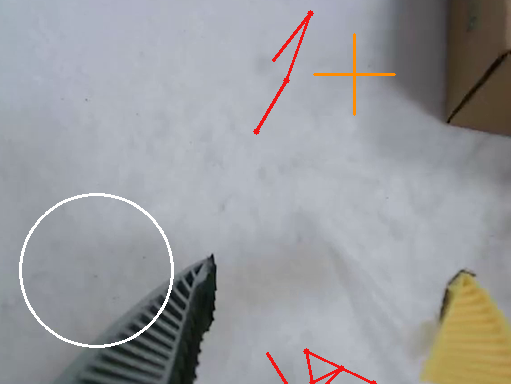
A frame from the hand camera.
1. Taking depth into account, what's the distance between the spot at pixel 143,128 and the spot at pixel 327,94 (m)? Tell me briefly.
Straight line: 0.094 m.
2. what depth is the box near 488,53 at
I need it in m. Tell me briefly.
0.168 m or so.
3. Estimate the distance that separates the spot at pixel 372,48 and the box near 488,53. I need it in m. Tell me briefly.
~0.061 m
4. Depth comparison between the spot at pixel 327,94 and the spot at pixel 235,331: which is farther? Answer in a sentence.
I'd go with the spot at pixel 327,94.
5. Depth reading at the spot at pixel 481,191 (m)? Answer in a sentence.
It's 0.195 m away.
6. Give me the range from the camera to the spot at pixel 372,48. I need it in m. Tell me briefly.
Roughly 0.215 m from the viewpoint.
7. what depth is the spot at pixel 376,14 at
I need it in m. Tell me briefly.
Close to 0.221 m.
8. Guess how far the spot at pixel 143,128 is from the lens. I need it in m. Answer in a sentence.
I'd estimate 0.197 m.
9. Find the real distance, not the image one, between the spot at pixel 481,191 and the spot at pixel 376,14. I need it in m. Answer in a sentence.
That's roughly 0.107 m.
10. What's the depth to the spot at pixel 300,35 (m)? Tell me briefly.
Around 0.214 m.
